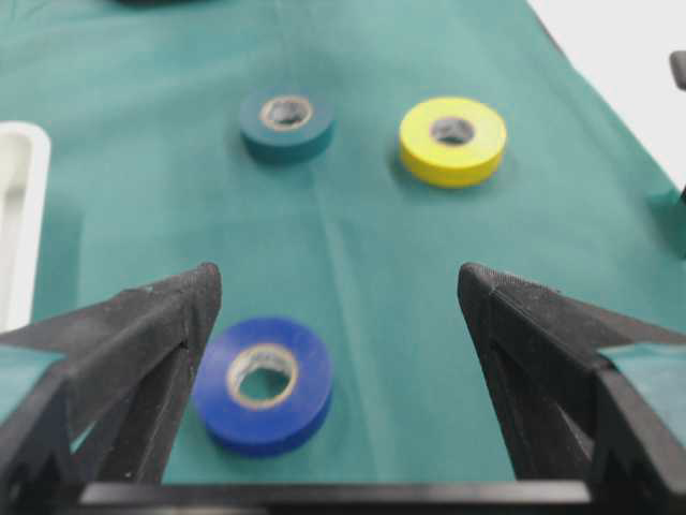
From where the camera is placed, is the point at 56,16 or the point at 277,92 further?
the point at 56,16

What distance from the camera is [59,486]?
0.290 ft

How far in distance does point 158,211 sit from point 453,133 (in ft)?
0.723

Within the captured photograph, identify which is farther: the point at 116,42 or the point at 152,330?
the point at 116,42

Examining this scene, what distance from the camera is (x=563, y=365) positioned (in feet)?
0.351

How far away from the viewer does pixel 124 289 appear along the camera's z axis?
43.0 cm

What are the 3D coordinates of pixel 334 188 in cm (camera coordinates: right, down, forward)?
(0.2, -4.6, 48.4)

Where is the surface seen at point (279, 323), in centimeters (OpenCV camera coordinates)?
(-3.0, 4.0, 38.9)

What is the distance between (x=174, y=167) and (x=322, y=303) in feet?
0.540

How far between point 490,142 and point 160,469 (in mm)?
399

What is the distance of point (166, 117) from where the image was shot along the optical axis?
0.537 meters

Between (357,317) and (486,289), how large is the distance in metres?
0.271

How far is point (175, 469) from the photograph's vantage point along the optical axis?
0.354 m

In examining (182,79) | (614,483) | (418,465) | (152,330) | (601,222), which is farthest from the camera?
(182,79)

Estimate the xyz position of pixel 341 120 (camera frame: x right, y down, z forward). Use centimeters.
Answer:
(0.7, -10.3, 53.1)

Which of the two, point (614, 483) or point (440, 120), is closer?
point (614, 483)

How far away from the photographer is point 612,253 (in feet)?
1.445

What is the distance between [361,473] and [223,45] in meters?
0.401

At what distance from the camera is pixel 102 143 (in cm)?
51.9

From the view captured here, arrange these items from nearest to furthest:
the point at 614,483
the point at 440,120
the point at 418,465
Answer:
1. the point at 614,483
2. the point at 418,465
3. the point at 440,120

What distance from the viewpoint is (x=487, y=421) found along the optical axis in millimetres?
367

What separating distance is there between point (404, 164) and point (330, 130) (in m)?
0.061

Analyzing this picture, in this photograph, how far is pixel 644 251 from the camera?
440 millimetres
